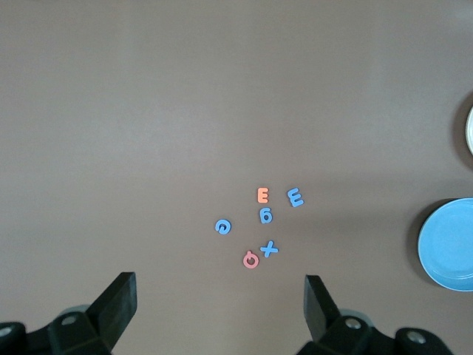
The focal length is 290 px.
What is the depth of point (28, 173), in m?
0.640
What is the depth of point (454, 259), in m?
0.612
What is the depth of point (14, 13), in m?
0.612
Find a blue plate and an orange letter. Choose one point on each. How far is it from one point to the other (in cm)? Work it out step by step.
Blue plate: at (446, 238), depth ≈ 60.8 cm
Orange letter: at (263, 190), depth ≈ 61.5 cm
Difference in the image plane ≈ 40.5 cm
Depth difference = 61.5 - 60.8 = 0.7 cm
Straight-line distance = √(difference in the image plane² + depth difference²) = √(40.5² + 0.7²) = 40.5 cm
